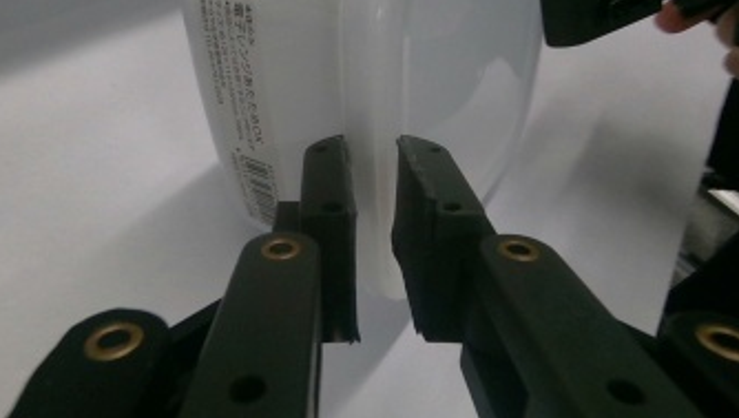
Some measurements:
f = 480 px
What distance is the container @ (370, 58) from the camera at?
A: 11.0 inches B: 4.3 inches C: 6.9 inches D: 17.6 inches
B
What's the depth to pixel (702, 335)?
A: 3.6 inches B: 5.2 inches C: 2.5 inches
C
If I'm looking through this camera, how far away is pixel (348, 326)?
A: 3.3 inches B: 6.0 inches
A
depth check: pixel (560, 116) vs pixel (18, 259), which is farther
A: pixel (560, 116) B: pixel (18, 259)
A
